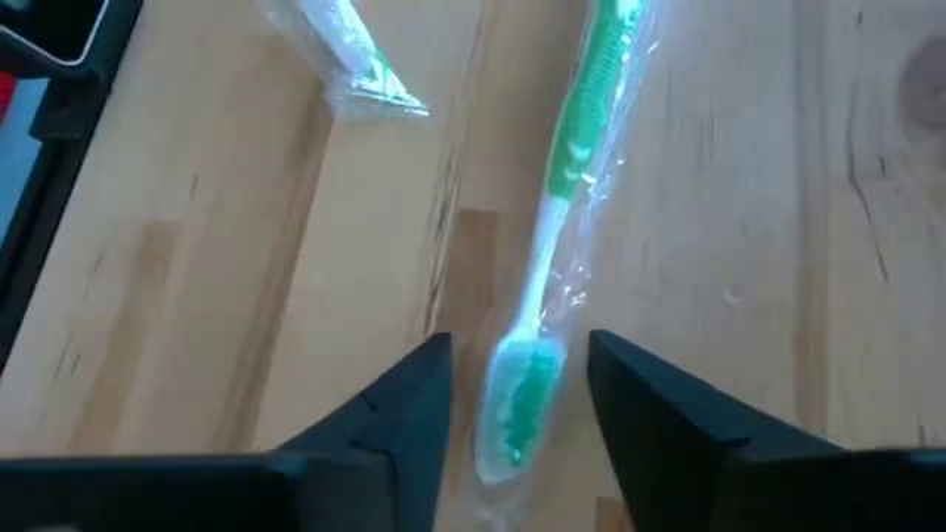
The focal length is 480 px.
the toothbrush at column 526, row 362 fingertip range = 0.008 meters.
